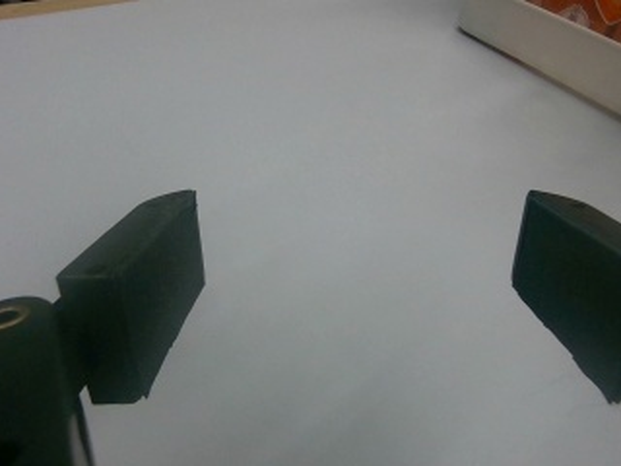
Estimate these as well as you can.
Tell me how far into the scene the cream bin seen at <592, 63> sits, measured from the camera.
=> about 0.328m
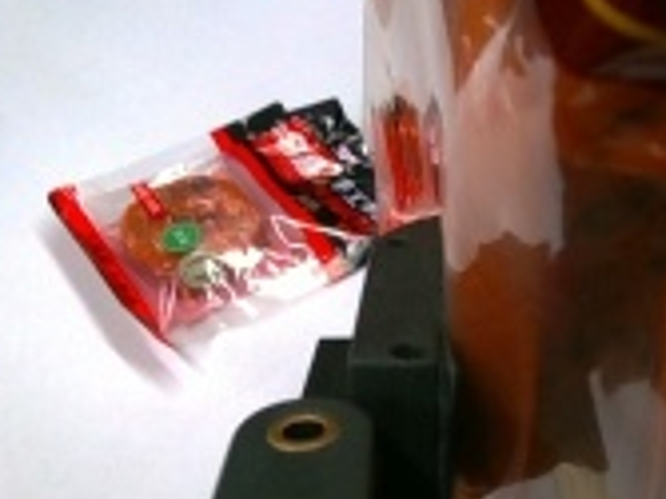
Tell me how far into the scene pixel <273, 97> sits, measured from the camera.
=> about 0.498m
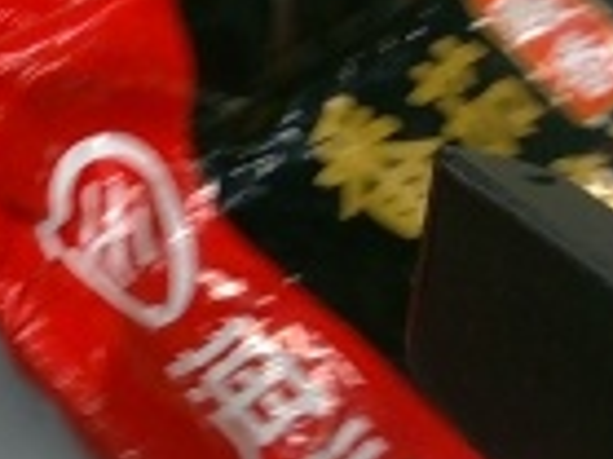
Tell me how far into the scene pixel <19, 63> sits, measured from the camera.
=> about 0.113m
